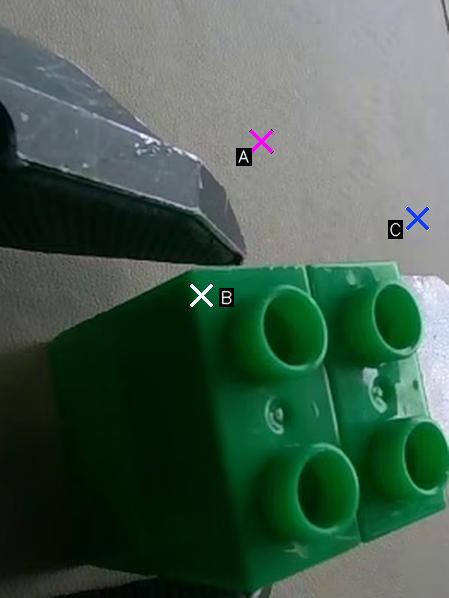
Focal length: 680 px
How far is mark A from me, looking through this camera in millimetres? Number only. 138
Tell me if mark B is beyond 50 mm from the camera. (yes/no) Yes.
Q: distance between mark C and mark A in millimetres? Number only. 52
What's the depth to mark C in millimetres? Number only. 168
